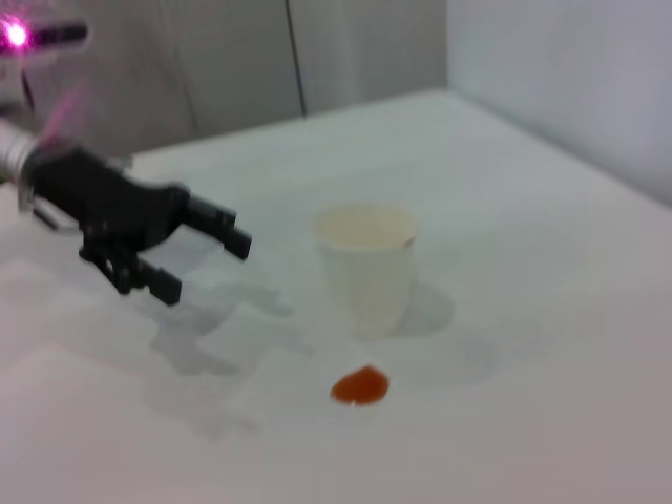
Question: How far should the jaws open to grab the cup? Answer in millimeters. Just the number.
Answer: 60

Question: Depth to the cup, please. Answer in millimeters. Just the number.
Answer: 427

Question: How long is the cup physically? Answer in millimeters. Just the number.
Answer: 99

